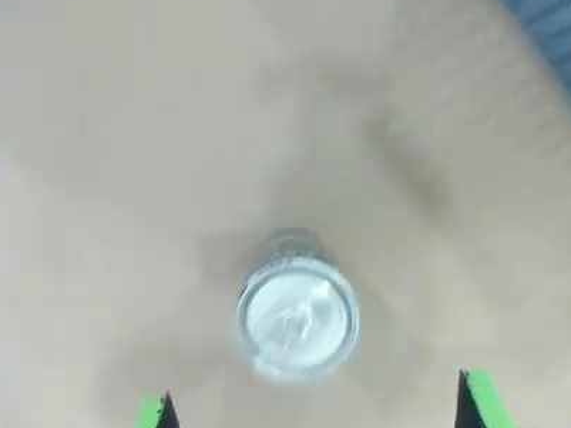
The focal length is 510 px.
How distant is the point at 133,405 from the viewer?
0.359 m

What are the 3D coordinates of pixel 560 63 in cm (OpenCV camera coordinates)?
(19.2, -11.0, 31.8)

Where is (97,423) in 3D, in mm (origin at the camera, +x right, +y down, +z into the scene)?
(-148, 161, 361)

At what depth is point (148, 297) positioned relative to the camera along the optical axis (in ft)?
1.156

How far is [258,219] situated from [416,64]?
0.501 feet

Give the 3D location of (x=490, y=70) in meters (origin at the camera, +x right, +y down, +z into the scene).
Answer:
(0.145, -0.105, 0.339)

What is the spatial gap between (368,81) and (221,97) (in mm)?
99

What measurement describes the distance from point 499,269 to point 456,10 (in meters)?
0.190

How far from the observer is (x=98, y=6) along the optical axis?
0.332 m

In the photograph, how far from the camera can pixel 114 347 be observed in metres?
0.355

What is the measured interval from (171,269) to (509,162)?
0.824ft

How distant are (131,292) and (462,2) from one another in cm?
31.4

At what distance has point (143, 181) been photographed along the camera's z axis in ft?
1.130

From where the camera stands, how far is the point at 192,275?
35.1cm

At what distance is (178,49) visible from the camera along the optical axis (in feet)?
1.102

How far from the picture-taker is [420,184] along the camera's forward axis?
13.63 inches

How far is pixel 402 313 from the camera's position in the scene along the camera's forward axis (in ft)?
1.164

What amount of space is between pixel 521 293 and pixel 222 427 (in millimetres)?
247
